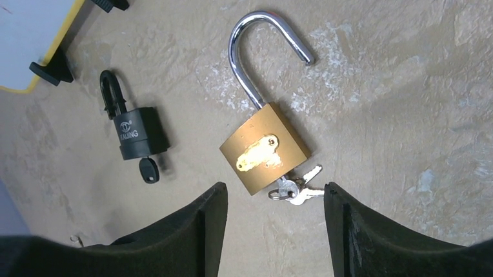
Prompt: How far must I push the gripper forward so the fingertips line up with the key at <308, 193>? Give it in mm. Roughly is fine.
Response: around 36 mm

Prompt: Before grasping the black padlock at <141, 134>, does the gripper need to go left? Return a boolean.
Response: true

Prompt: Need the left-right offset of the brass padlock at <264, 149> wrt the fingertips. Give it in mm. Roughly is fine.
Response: left 9 mm

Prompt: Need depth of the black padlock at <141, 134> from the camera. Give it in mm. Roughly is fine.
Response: around 275 mm

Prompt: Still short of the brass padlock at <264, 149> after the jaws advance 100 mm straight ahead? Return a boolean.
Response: false

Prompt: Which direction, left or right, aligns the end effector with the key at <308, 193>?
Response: right

